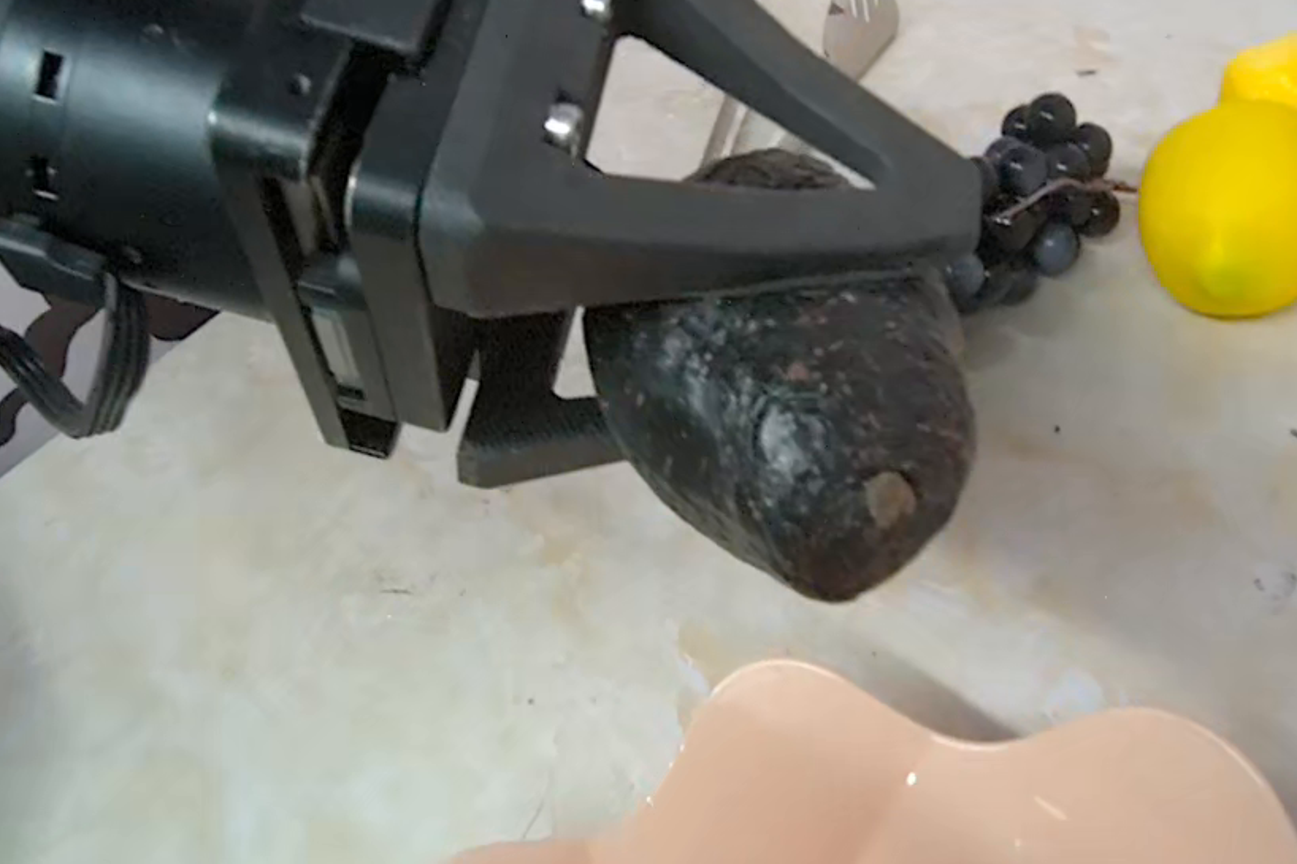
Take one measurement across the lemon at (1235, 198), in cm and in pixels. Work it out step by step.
Physical size ≈ 7.1 cm
Opposite edges: (1235, 102), (1235, 316)
Apparent size = 316 − 102 = 214 px
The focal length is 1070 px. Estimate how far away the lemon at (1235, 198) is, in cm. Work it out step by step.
Distance = focal length × physical size ÷ apparent size = 1070 × 7.1 ÷ 214 = 35.5 cm
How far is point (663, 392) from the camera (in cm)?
15.9
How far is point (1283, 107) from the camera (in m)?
0.374
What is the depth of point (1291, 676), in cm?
29.2
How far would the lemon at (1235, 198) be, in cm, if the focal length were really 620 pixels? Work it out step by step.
Distance = focal length × physical size ÷ apparent size = 620 × 7.1 ÷ 214 = 20.6 cm
